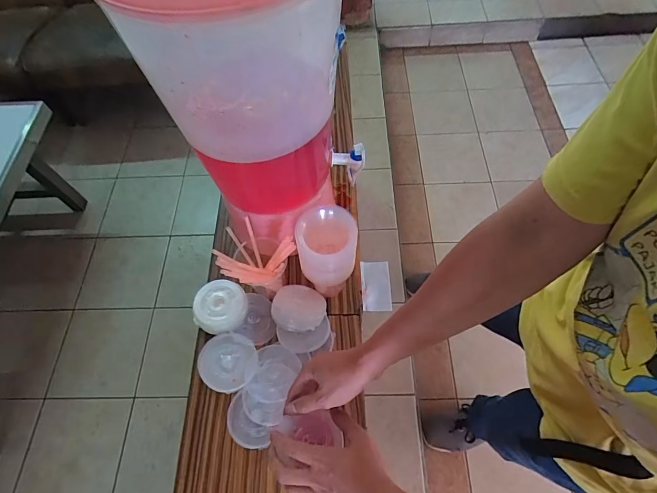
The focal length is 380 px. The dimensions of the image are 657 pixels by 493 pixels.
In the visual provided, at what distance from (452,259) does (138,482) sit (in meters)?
1.16

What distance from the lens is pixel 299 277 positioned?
68.9 cm

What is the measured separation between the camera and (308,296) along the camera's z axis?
0.68 m

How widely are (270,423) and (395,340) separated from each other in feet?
0.87

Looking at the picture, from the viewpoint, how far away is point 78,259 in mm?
1428

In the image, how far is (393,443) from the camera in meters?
1.10

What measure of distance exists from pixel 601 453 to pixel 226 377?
51.5 centimetres

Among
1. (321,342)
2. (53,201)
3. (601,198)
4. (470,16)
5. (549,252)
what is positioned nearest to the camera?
(601,198)

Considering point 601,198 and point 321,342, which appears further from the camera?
point 321,342

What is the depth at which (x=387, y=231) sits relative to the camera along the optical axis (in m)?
1.46

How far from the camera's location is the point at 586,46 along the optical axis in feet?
6.76

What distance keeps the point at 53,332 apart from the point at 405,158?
1.53m

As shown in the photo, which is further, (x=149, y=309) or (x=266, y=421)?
(x=149, y=309)

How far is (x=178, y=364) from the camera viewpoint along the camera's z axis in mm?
1215

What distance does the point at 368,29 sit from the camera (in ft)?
6.67

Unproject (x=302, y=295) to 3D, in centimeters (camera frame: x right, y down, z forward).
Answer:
(-4.6, 8.9, 67.5)

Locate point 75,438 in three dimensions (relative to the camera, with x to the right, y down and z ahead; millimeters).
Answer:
(-787, 597, 1167)

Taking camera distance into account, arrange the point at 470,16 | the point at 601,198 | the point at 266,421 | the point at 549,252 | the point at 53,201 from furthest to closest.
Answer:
the point at 470,16 → the point at 53,201 → the point at 266,421 → the point at 549,252 → the point at 601,198

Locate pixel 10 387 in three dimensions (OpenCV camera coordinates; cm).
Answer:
(-107.3, 47.8, 126.7)

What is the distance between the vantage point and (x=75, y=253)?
57.03 inches

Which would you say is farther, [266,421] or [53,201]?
[53,201]

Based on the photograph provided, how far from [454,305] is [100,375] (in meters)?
1.27

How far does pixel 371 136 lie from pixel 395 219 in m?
0.42
